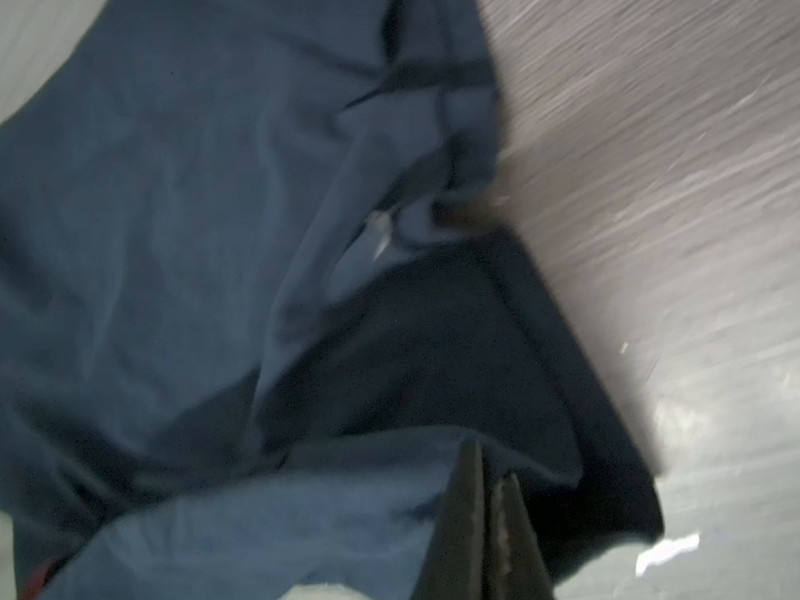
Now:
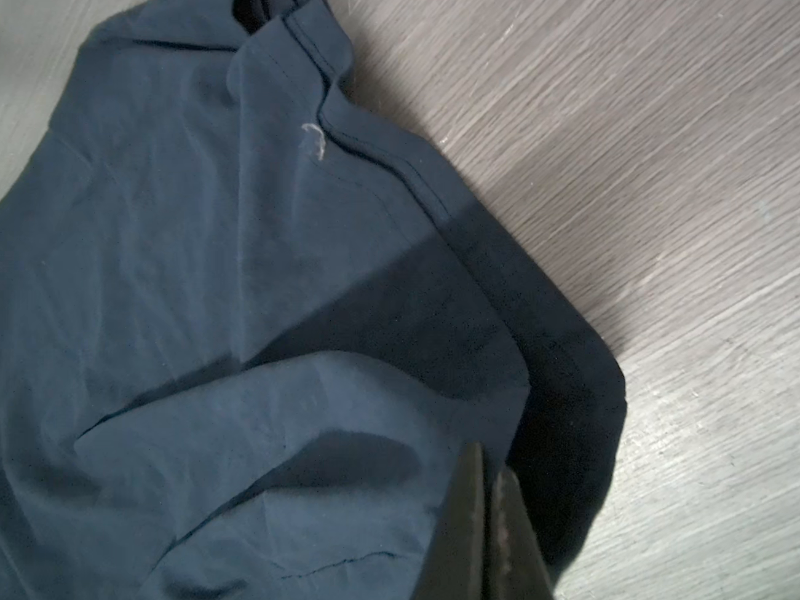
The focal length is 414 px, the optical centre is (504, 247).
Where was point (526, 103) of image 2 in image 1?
[742, 197]
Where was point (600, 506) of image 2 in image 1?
out of view
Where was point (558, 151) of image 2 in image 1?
[773, 266]
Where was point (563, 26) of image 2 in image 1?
out of view
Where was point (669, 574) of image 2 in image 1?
out of view
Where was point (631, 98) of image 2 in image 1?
out of view
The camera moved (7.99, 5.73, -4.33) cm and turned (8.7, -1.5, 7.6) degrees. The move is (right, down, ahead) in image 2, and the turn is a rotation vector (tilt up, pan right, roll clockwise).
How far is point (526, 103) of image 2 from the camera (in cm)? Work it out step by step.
Same point in image 1: (742, 197)
Lens distortion: small, but non-square pixels can throw off triangulation
Depth ~ 19.4 cm
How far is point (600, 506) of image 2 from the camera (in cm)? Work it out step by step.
Same point in image 1: out of view, so can't triangulate
Depth ~ 19.1 cm
